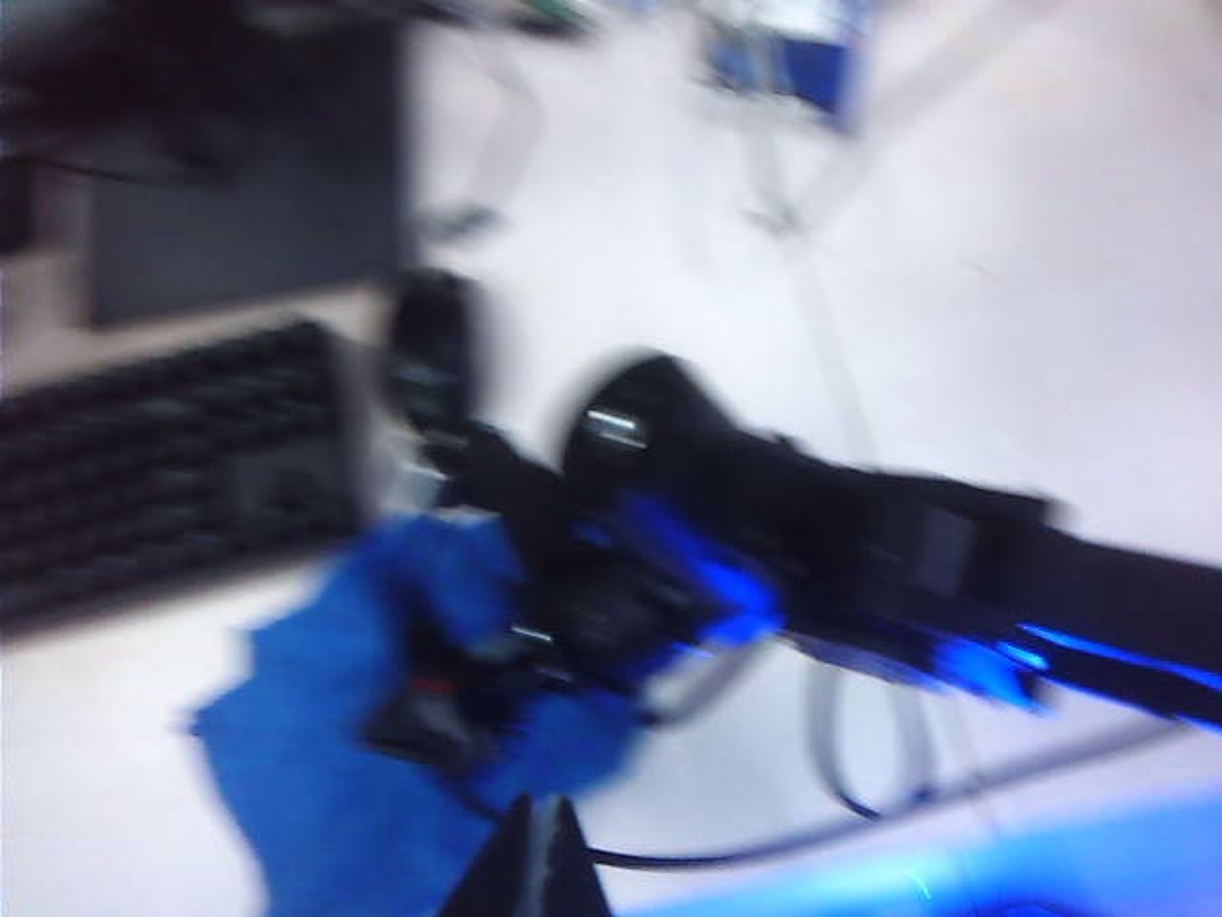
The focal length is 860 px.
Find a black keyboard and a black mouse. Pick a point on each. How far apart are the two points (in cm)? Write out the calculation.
Black keyboard: at (153, 469), depth: about 47.3 cm
Black mouse: at (436, 335), depth: about 49.3 cm
Offset in the image plane: about 16.6 cm
Depth offset = 49.3 - 47.3 = 2.0 cm
Straight-line distance = sqrt(offset in the image plane^2 + depth offset^2) = sqrt(16.6^2 + 2.0^2) = 16.7 cm
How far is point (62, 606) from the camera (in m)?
0.46
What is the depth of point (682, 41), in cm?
59.3
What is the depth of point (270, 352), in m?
0.49
